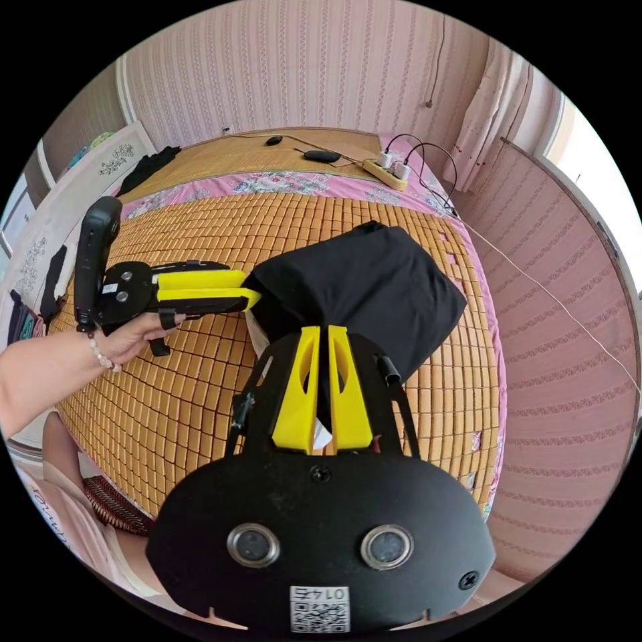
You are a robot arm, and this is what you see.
Determine whether the spot at pixel (176,453) is positioned at a distance of less than 60 centimeters from the camera.
Answer:
yes
How far into the scene is the spot at pixel (475,368), counting from the camera, in centimetres?
Answer:
30.6
the depth at the spot at pixel (213,366), in centimetres?
Answer:
29.7
Pick the farther one: the spot at pixel (448,314) or the spot at pixel (388,190).
Answer:
spot at pixel (388,190)
Compute the depth of the spot at pixel (371,306) in camera coordinates. Measure in centimetres.
Answer:
25.0
Compute the depth of the spot at pixel (459,392) in camera coordinates. Measure in centimetres.
Answer:
28.9
